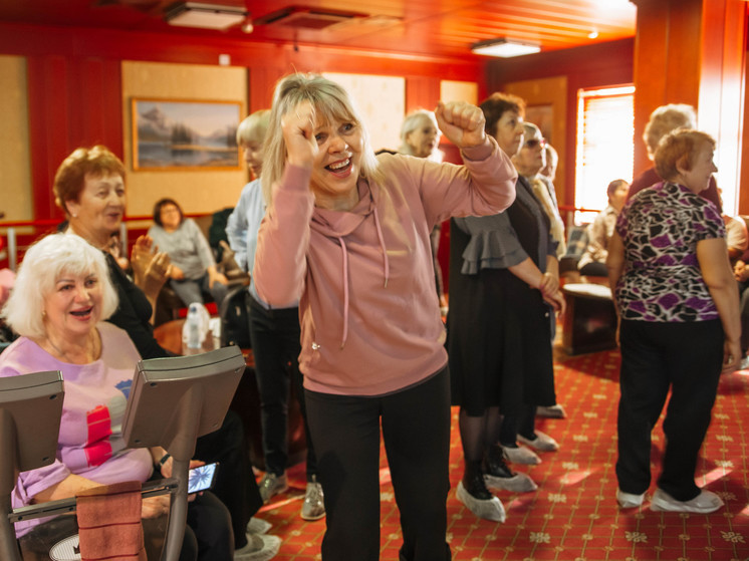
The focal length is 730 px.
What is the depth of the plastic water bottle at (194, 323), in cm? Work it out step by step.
Edge pixels: (193, 303), (193, 349)
Physical size ≈ 21.4 cm
Size in the image = 349 − 303 = 46 px
Depth = focal length × physical size / size in the image = 730 × 21.4 / 46 = 339.6 cm
